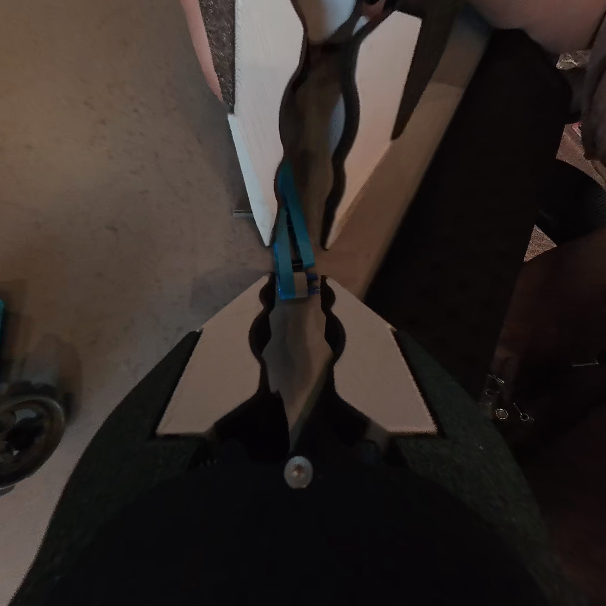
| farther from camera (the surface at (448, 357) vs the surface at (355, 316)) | surface at (448, 357) |
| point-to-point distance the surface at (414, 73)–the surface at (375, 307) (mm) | 113 |
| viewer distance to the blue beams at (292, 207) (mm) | 158 |
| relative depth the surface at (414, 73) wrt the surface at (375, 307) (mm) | -53 |
